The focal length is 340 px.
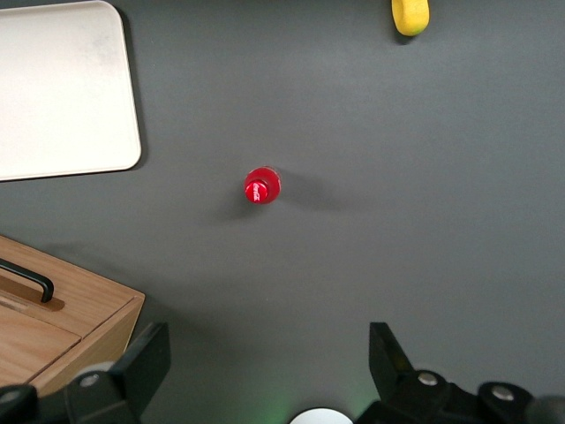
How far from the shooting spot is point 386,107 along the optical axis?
0.572m

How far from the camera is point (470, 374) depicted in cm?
64.9

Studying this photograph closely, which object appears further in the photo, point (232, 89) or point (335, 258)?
point (335, 258)

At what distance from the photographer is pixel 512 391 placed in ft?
0.287

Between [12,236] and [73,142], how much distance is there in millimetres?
210

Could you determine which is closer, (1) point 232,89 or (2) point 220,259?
(1) point 232,89

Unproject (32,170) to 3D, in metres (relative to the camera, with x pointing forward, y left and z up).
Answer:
(0.595, 0.449, 0.074)

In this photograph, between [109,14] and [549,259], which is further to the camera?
[549,259]

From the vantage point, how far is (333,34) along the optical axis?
555mm

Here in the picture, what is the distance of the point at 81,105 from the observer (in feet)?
1.896

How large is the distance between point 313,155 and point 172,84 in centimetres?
26.7

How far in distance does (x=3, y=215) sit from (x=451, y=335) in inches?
33.57

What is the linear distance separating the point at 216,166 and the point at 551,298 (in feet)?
2.156

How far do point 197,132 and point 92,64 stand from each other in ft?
0.683

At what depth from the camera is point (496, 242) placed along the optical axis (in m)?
0.607

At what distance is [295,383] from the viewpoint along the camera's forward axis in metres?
0.651

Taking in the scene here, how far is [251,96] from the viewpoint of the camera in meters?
0.573

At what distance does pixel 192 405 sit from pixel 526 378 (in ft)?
2.126

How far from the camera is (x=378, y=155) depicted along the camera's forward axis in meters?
0.585

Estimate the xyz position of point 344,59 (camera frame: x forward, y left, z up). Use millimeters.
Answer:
(561, -96, 253)

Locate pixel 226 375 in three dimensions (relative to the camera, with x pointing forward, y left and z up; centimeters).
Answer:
(65.0, 11.5, -31.4)
